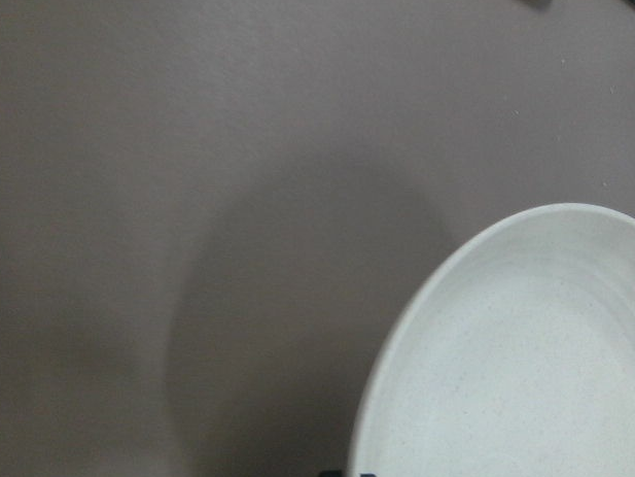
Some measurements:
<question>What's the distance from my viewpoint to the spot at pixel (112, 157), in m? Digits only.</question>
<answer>0.174</answer>
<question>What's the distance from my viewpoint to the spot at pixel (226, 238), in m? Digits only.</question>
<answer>0.196</answer>
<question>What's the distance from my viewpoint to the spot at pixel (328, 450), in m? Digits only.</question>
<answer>0.211</answer>
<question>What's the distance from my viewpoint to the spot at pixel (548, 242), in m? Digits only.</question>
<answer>0.199</answer>
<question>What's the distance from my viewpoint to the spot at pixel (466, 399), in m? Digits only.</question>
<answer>0.197</answer>
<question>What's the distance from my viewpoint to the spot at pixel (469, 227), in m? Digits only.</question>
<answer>0.288</answer>
